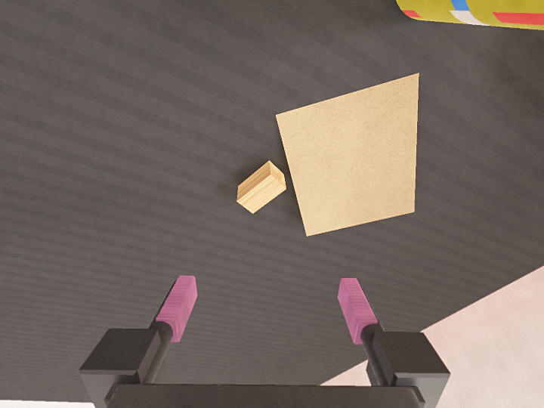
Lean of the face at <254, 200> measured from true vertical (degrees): 90
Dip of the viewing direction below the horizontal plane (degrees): 50
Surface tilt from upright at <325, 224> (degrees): 81
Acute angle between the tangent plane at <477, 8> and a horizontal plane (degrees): 90
